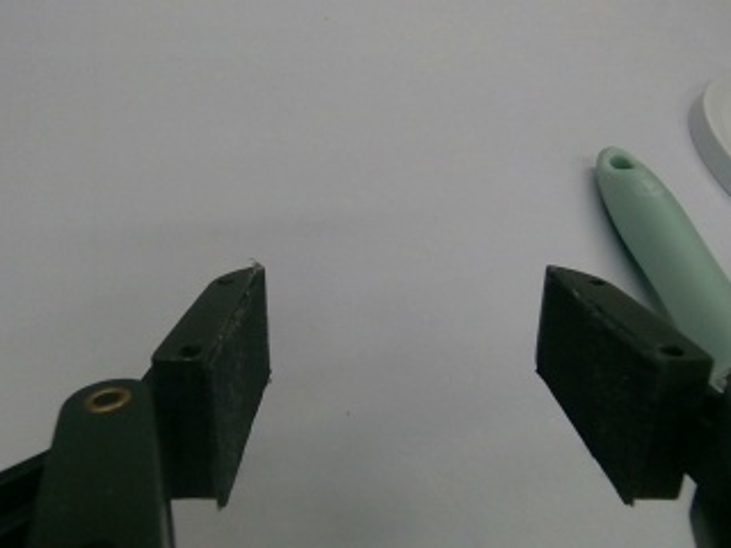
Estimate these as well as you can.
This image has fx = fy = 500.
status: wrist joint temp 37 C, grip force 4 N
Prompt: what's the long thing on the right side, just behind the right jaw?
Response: A pale green handle with a hole in its end.

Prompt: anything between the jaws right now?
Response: No, the gripper is empty.

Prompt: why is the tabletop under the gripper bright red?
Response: It isn't red, it's pale grey-white.

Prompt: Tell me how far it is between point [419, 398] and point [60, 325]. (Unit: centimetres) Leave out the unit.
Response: 11.4

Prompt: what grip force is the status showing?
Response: The status shows a grip force of 4 N.

